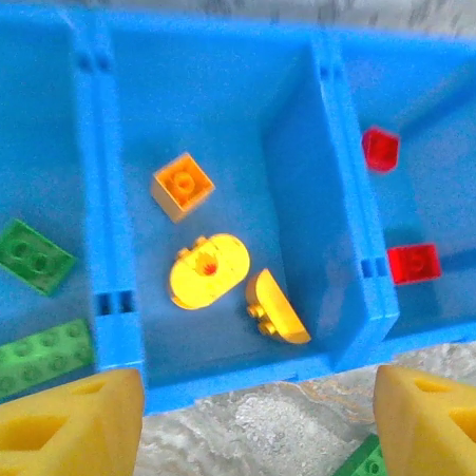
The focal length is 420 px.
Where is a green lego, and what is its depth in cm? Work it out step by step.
Location: (21, 250)
Opposite edges: (17, 276), (43, 236)
Size in pixels = √((43 - 17)² + (276 - 236)²) = 48 px
Physical size ≈ 3.1 cm
Depth = focal length × physical size / size in pixels = 420 × 3.1 / 48 = 27.1 cm
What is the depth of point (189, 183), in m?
0.310
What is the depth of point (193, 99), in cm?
32.4
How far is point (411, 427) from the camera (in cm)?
7.3
